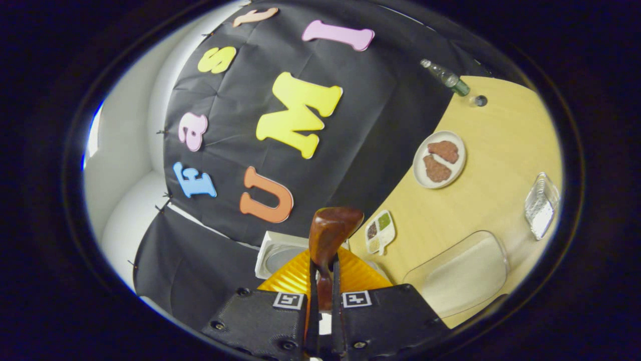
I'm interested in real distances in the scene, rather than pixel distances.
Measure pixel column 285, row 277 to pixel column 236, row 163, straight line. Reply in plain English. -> About 30.2 in, straight-line.
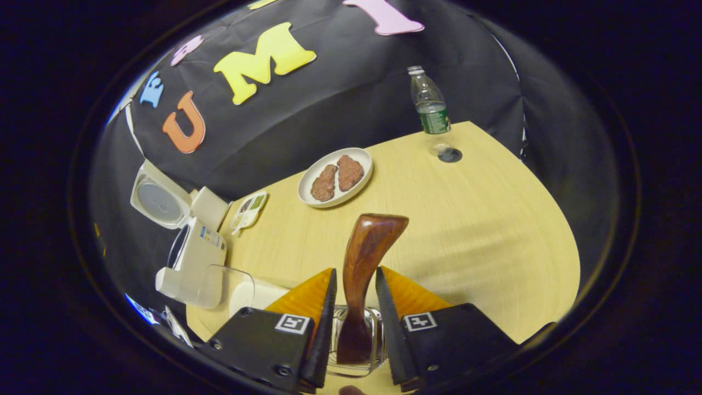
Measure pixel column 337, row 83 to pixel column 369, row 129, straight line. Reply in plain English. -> About 8.0 in, straight-line.
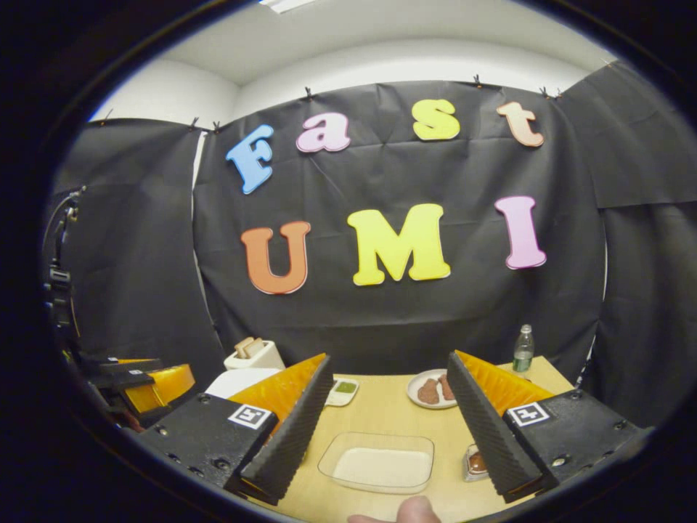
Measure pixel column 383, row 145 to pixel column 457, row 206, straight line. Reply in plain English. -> About 15.9 in, straight-line.
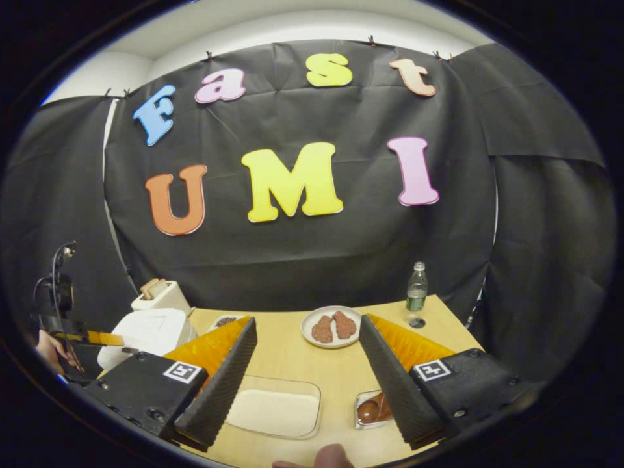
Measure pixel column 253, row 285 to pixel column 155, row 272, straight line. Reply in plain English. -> About 19.3 in, straight-line.
